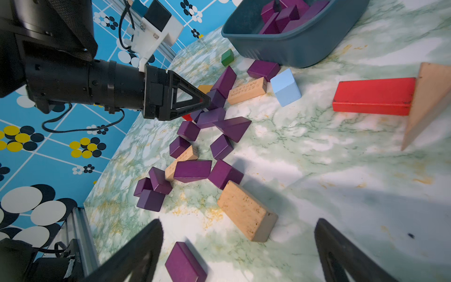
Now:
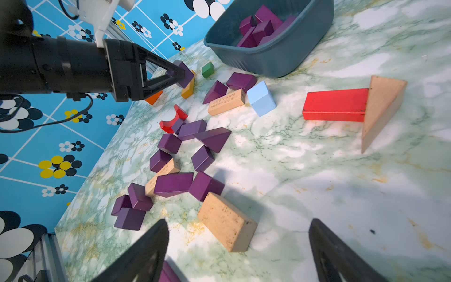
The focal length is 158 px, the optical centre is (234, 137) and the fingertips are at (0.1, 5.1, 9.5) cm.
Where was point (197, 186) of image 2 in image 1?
[216, 174]
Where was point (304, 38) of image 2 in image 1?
[338, 22]
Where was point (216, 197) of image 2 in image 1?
[236, 186]
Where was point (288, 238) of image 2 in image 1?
[310, 234]
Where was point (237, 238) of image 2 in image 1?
[258, 228]
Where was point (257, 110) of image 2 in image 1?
[280, 99]
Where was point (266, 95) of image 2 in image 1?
[292, 84]
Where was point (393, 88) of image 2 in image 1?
[449, 78]
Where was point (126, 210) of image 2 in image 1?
[148, 192]
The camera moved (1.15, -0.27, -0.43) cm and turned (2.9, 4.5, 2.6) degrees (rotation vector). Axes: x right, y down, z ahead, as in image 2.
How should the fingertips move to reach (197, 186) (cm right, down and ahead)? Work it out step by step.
In image 1: (216, 174)
Lens distortion: small
Without the rotation = (216, 174) rotated by (-2.9, -4.5, -2.6) degrees = (205, 184)
Parallax in x = 205 - 197 = 8 px, too small to triangulate
Depth ≈ 20.0 cm
Right of the camera ≈ -4.7 cm
Down from the camera ≈ 5.8 cm
From the fingertips = (right, down, depth) - fingertips = (-4.7, 5.8, 20.0) - (0.1, 5.1, 9.5) = (-4.8, 0.7, 10.5) cm
Is that point where the fingertips would close? no
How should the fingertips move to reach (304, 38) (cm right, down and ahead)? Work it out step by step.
In image 1: (338, 22)
Lens distortion: small
Without the rotation = (338, 22) rotated by (-2.9, -4.5, -2.6) degrees = (313, 35)
Parallax in x = 313 - 304 = 9 px, too small to triangulate
Depth ≈ 21.4 cm
Right of the camera ≈ 9.5 cm
Down from the camera ≈ -12.5 cm
From the fingertips = (right, down, depth) - fingertips = (9.5, -12.5, 21.4) - (0.1, 5.1, 9.5) = (9.4, -17.6, 11.9) cm
Is that point where the fingertips would close? no
